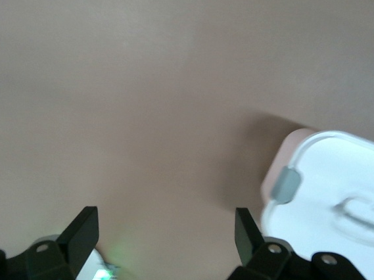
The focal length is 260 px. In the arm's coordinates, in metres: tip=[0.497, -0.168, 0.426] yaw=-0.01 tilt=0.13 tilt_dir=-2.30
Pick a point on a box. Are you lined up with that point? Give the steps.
Box: at (337, 196)
Spot straight below the gripper: (193, 119)
Gap right in the image ≈ 0.255 m
Gap up in the image ≈ -0.113 m
Image right, in the arm's axes = (cos(yaw), sin(yaw)) = (cos(-0.01), sin(-0.01)) = (1.000, -0.010)
Image up, in the arm's axes = (-sin(yaw), cos(yaw)) = (0.010, 1.000)
Move = gap right * image right + gap up * image up = 0.255 * (1.000, -0.010) + (-0.113) * (0.010, 1.000) = (0.254, -0.116) m
Goal = tip + move = (0.497, -0.168) + (0.254, -0.116) = (0.751, -0.284) m
Length of the move = sqrt(0.254^2 + (-0.116)^2) = 0.279 m
Lined up (within 0.02 m)? 0.279 >= 0.02, so no
